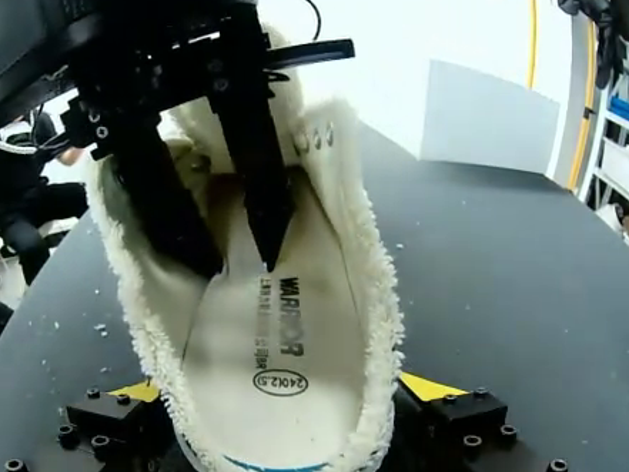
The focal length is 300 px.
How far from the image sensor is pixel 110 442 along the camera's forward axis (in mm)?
49

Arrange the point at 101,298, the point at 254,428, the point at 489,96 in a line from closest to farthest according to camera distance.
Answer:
the point at 254,428, the point at 101,298, the point at 489,96

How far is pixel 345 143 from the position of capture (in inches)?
4.16

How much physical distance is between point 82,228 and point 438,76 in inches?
17.27

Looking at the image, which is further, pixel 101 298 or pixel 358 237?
pixel 101 298

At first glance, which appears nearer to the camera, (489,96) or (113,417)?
(113,417)

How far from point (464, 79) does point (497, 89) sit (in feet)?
0.203

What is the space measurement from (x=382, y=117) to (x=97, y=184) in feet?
1.539

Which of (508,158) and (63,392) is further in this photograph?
(508,158)

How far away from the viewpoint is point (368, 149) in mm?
410

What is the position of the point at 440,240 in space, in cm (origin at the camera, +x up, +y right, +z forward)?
(-0.1, 9.6, 21.7)

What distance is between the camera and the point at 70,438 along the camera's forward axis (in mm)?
45

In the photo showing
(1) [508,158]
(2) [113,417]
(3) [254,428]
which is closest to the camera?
(2) [113,417]

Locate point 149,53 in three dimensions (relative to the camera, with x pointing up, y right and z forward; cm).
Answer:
(6.4, -5.3, 7.7)

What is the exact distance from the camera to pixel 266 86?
0.098 metres

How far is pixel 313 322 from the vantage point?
0.379 feet

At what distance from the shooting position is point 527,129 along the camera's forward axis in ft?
1.220

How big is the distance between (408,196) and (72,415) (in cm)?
29.2

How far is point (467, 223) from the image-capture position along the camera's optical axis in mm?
243

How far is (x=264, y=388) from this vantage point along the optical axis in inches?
3.56

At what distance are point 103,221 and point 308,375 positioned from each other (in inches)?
3.84

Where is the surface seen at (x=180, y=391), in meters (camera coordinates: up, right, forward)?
(-0.044, -0.038, 0.072)

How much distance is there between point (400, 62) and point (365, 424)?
1.475ft
